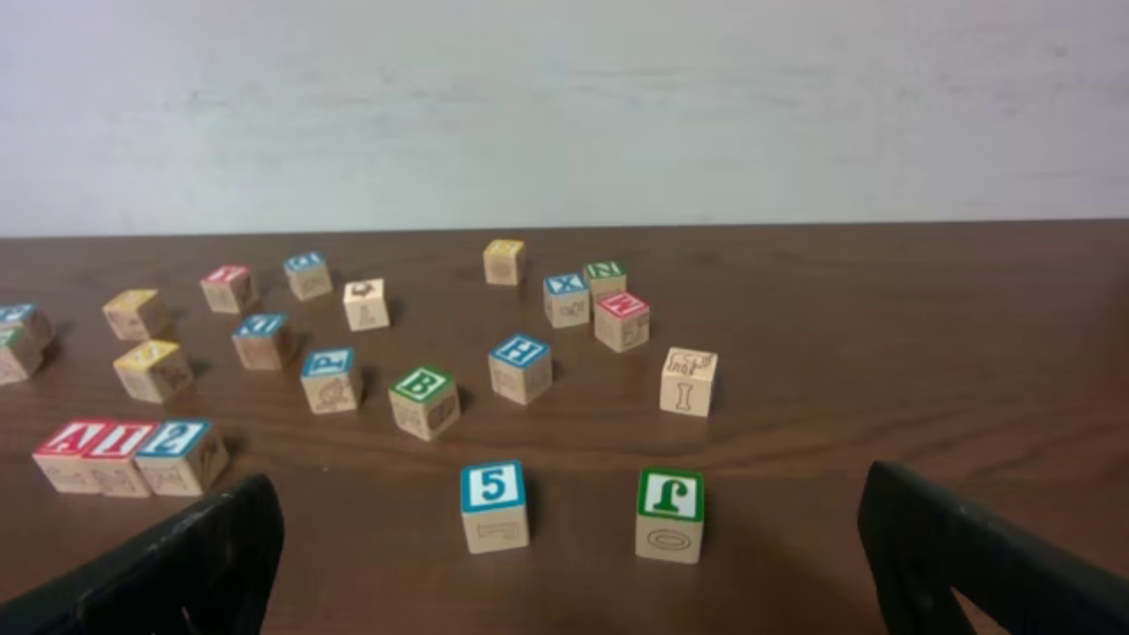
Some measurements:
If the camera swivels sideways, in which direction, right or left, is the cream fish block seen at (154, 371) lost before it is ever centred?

Right

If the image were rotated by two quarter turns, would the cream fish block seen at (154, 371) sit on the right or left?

Right

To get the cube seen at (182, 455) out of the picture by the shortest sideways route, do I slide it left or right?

Left

